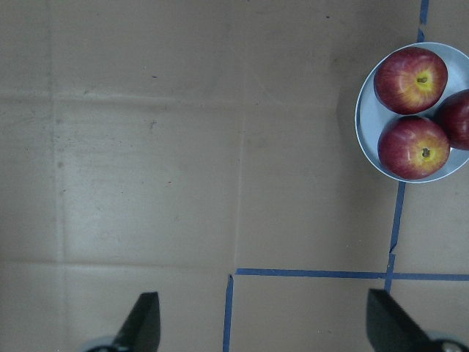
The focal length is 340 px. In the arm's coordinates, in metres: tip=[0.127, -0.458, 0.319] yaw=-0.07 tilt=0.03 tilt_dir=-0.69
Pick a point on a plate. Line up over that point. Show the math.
Plate: at (374, 116)
Going straight down, the gripper lands at: (239, 192)
Gap right in the image ~ 0.183 m
Gap up in the image ~ 0.101 m
Image right, in the arm's axes = (cos(yaw), sin(yaw)) = (cos(-0.07), sin(-0.07)) = (0.998, -0.070)
Image up, in the arm's axes = (-sin(yaw), cos(yaw)) = (0.070, 0.998)
Move = gap right * image right + gap up * image up = 0.183 * (0.998, -0.070) + 0.101 * (0.070, 0.998) = (0.190, 0.088) m
Goal = tip + move = (0.127, -0.458) + (0.190, 0.088) = (0.317, -0.370) m
Distance to move = sqrt(0.190**2 + 0.088**2) = 0.209 m
Already lined up (within 0.02 m)? 0.209 >= 0.02, so no
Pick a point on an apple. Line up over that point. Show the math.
Apple: at (411, 78)
Going straight down, the gripper lands at: (239, 192)
Gap right in the image ~ 0.198 m
Gap up in the image ~ 0.141 m
Image right, in the arm's axes = (cos(yaw), sin(yaw)) = (cos(-0.07), sin(-0.07)) = (0.998, -0.070)
Image up, in the arm's axes = (-sin(yaw), cos(yaw)) = (0.070, 0.998)
Move = gap right * image right + gap up * image up = 0.198 * (0.998, -0.070) + 0.141 * (0.070, 0.998) = (0.207, 0.127) m
Goal = tip + move = (0.127, -0.458) + (0.207, 0.127) = (0.334, -0.331) m
Distance to move = sqrt(0.207**2 + 0.127**2) = 0.243 m
Already lined up (within 0.02 m)? 0.243 >= 0.02, so no
